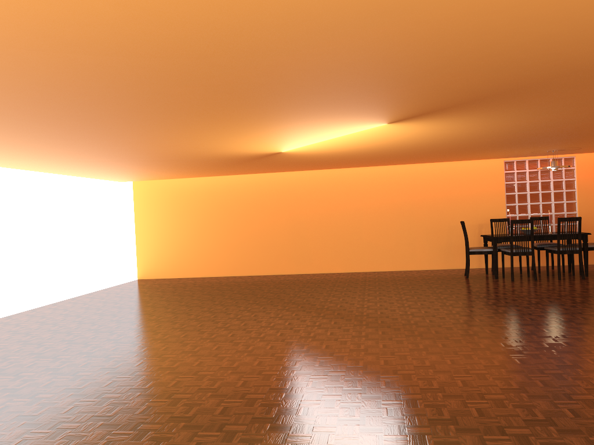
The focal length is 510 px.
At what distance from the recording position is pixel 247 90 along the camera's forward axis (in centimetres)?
294

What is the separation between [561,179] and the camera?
815 cm

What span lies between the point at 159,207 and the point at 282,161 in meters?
3.24

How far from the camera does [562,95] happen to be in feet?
11.6

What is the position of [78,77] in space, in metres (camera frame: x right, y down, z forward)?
(-1.08, -0.72, 2.53)

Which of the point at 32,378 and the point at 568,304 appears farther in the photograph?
the point at 568,304

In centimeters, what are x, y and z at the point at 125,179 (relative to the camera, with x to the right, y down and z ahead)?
(-279, -69, 834)

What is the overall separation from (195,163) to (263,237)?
2.68 m

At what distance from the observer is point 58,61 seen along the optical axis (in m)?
2.27

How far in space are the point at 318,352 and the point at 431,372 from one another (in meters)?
0.89

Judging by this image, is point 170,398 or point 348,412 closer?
point 348,412

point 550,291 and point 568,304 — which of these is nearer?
point 568,304

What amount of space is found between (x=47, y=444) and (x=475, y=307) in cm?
398

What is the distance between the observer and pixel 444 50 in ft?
7.85

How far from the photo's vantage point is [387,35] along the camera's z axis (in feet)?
7.04

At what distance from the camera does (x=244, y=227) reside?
8883 mm

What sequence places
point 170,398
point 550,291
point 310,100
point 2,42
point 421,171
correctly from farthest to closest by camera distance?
point 421,171
point 550,291
point 310,100
point 170,398
point 2,42

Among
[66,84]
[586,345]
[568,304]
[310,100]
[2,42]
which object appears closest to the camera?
[2,42]

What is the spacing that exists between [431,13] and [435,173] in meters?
6.70

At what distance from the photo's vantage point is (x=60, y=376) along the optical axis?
11.1 feet

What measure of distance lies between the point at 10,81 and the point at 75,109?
2.15ft

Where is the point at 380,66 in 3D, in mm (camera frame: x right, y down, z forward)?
(425, -790, 2608)

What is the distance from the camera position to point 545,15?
202 centimetres
